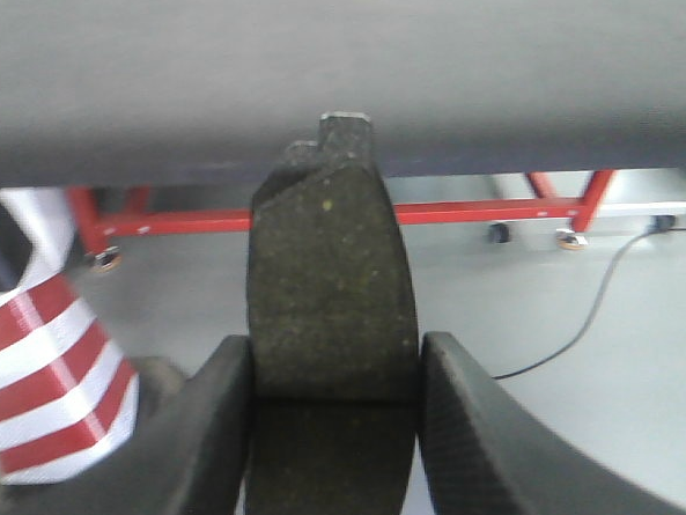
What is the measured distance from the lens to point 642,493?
2.79 inches

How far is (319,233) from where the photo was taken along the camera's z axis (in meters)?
0.116

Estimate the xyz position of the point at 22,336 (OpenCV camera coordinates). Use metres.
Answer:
(-0.463, 0.113, 0.831)

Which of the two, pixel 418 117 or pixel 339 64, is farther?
pixel 339 64

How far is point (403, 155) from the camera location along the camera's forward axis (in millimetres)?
600

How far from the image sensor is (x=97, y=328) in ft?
3.316

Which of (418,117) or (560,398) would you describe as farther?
(560,398)

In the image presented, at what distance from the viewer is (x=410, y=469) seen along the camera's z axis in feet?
0.397

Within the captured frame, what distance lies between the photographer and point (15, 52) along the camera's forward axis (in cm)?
67.2

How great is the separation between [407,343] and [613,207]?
1.887 metres

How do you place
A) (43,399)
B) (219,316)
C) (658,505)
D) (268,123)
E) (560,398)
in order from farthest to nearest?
(219,316) > (560,398) > (43,399) > (268,123) > (658,505)

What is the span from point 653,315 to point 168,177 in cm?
140.0

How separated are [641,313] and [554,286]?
225mm

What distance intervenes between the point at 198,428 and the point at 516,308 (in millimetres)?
1528

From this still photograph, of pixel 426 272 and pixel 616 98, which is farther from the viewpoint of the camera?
pixel 426 272

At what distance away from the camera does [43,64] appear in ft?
2.152

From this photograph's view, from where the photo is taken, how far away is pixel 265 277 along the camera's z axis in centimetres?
11.7

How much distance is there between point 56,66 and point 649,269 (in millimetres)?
1589

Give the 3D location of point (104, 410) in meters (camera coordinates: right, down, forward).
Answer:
(-0.414, 0.265, 1.006)

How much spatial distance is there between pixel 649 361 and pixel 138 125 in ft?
4.405

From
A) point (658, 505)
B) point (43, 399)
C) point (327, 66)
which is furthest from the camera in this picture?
point (43, 399)

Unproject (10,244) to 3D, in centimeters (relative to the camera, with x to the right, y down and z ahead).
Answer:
(-44.7, -1.8, 76.9)

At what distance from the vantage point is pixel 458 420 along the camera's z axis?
0.091 meters
